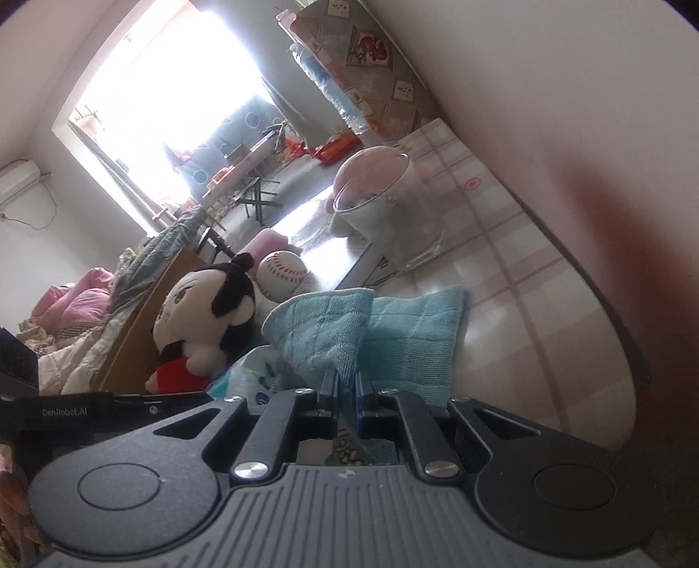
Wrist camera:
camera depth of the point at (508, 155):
52.7 centimetres
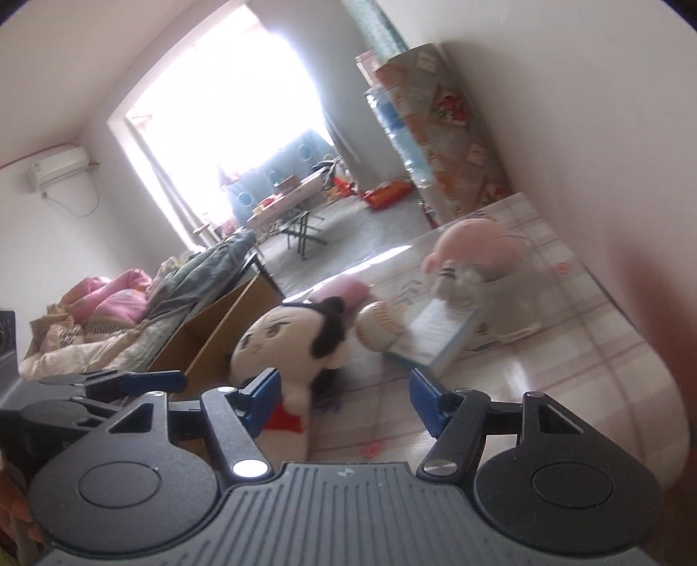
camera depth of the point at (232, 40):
274.7 centimetres
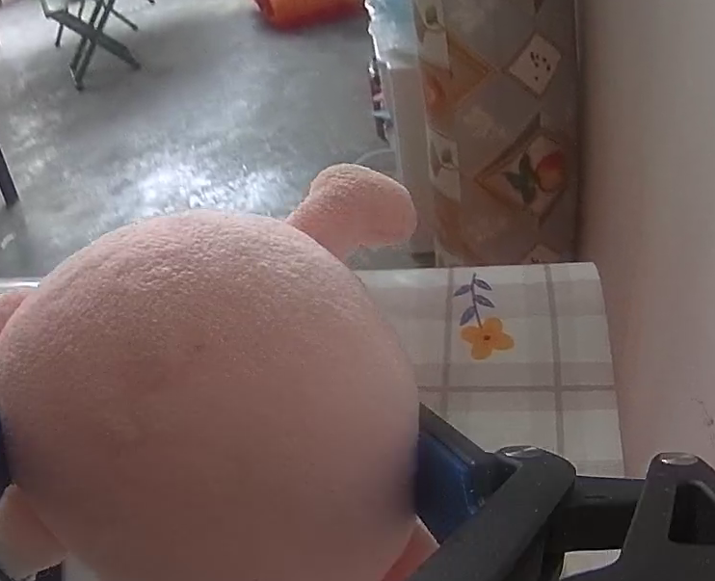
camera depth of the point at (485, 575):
7.5 centimetres
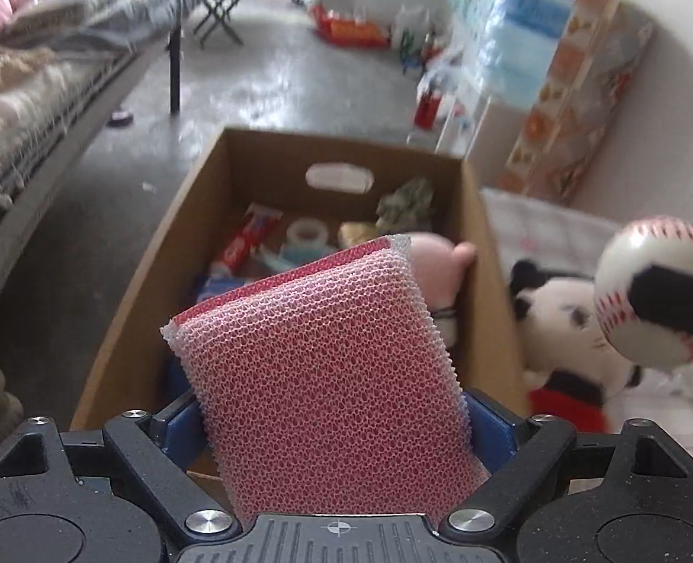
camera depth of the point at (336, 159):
46.8 centimetres
